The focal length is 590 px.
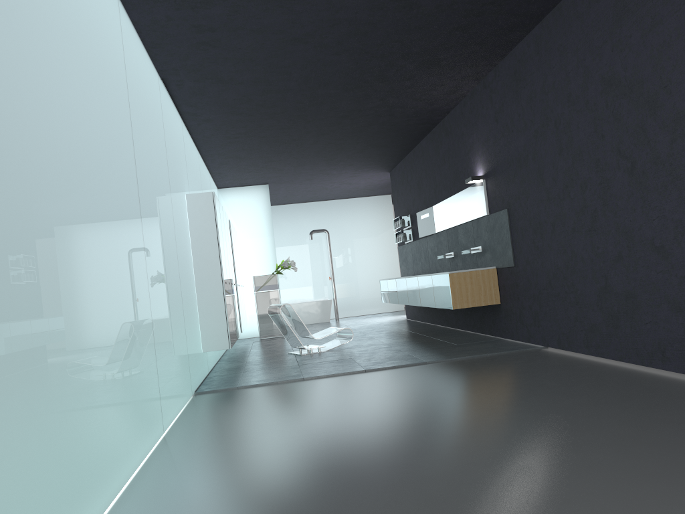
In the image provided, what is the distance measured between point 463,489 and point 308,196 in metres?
15.1

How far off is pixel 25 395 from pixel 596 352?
221 inches

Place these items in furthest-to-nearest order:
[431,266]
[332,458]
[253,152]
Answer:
1. [431,266]
2. [253,152]
3. [332,458]

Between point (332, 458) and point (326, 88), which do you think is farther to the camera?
point (326, 88)

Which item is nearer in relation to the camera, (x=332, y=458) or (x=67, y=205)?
(x=67, y=205)

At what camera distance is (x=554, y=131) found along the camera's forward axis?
264 inches

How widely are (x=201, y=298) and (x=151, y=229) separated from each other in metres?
2.86

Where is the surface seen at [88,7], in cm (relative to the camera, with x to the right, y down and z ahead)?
(-175, -181, 409)

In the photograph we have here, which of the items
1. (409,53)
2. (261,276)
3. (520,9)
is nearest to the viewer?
(520,9)

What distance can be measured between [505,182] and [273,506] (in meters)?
6.22

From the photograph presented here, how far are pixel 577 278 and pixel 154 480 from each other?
486 cm

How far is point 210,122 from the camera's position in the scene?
9.14m

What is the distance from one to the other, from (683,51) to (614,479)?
345cm

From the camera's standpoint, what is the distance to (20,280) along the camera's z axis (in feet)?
8.12

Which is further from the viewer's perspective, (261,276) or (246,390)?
(261,276)

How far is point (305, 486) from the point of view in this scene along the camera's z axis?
10.9 ft

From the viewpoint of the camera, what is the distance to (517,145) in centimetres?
768

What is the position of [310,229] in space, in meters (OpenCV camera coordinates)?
(-1.03, -1.29, 18.82)

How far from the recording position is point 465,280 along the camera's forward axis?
874 cm

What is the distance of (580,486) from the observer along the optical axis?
2.87 metres

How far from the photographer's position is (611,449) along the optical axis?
3371 mm

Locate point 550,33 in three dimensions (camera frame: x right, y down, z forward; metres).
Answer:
(2.29, -2.61, 6.55)

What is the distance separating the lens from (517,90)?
7.50 m
